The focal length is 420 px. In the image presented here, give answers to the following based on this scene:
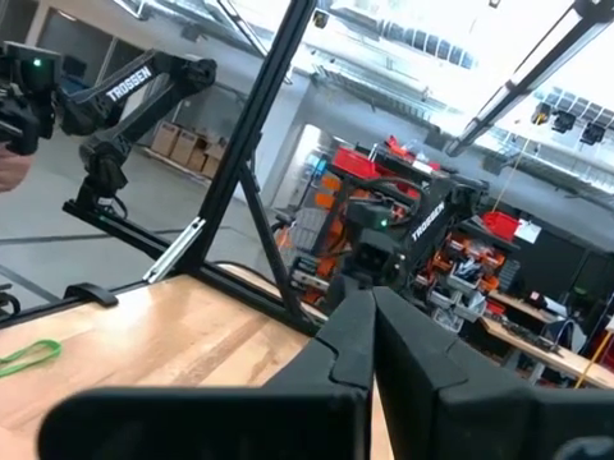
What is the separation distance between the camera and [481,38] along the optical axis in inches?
138.83

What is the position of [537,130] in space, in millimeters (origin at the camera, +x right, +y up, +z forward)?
(2358, 1012, 4071)

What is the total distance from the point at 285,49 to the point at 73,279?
2.16 m

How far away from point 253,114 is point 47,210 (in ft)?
10.04

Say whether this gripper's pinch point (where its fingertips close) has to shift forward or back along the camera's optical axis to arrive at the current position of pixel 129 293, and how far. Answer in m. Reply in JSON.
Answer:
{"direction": "forward", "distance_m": 0.491}

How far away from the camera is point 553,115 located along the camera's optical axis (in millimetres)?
3842

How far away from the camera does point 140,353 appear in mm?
469

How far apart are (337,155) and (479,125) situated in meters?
2.19

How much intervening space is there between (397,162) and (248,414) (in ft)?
11.87

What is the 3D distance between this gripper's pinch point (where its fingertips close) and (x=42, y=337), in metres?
0.43

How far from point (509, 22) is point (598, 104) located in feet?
3.76

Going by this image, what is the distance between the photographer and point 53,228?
9.567 ft

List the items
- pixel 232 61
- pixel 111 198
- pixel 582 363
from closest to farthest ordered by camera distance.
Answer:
pixel 111 198
pixel 582 363
pixel 232 61

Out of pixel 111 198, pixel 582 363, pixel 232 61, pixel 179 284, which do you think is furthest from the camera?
pixel 232 61

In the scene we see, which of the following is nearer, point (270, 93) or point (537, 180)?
point (270, 93)

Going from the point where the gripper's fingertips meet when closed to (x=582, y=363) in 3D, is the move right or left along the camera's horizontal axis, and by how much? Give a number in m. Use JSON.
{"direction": "right", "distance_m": 1.550}

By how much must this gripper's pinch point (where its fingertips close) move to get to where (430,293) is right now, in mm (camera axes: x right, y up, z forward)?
(629, -311, 2011)

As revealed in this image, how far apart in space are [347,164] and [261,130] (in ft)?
6.49

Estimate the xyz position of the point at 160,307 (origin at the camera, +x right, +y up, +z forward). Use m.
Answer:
(-0.207, -0.110, 0.597)

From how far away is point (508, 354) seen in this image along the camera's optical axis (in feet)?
7.66

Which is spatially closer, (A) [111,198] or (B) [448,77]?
(A) [111,198]

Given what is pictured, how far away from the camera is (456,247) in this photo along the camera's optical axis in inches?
83.29

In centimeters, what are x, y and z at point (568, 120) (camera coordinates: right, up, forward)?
(249.6, 104.4, 378.0)

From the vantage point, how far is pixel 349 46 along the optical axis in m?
4.50

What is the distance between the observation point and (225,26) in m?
4.79

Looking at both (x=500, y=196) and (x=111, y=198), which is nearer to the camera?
(x=111, y=198)

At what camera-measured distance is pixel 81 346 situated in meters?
0.44
